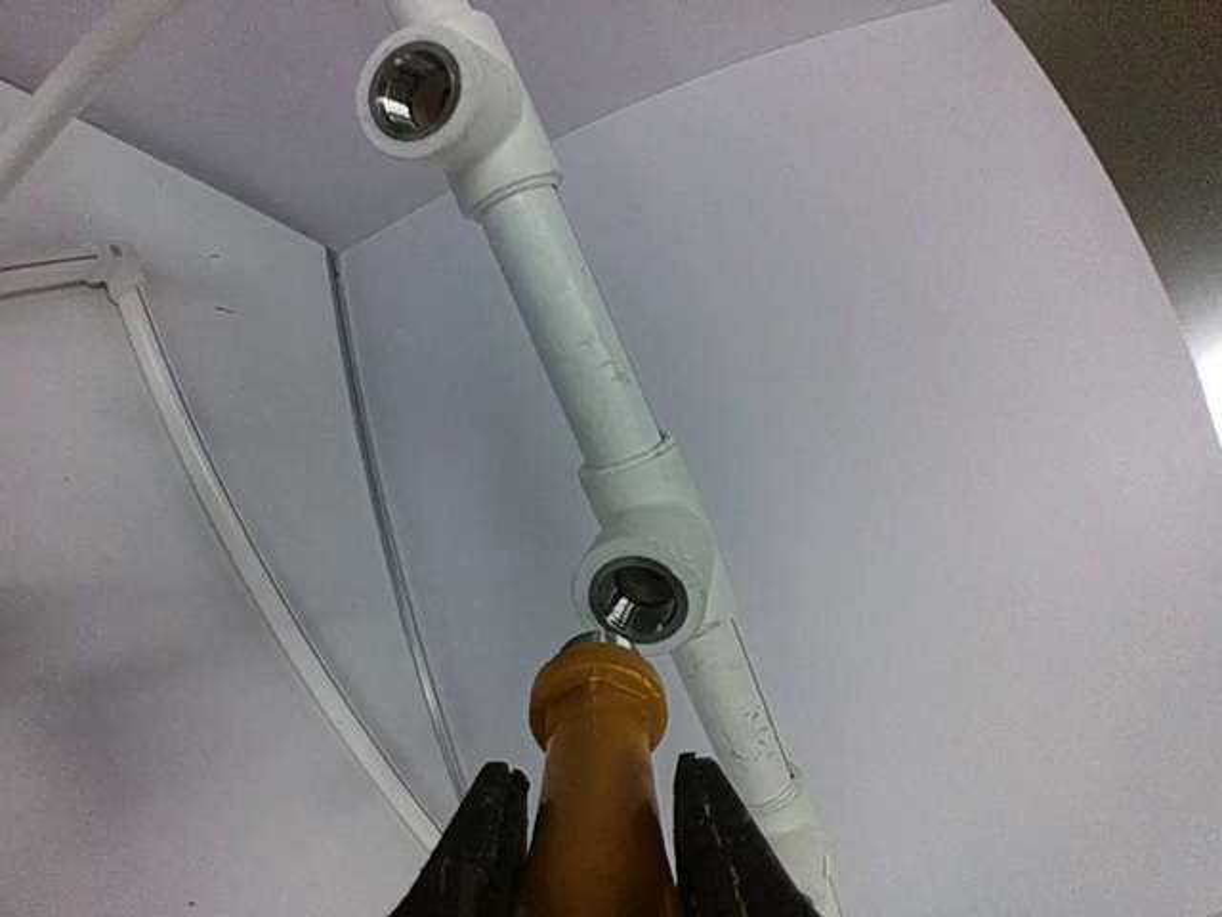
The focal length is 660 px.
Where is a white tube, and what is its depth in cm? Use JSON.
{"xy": [527, 228], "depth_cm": 19.2}
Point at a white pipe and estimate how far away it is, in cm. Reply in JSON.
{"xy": [121, 29], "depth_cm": 18.2}
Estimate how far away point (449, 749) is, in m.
0.677
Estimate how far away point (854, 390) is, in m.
0.611
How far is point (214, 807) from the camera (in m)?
0.374
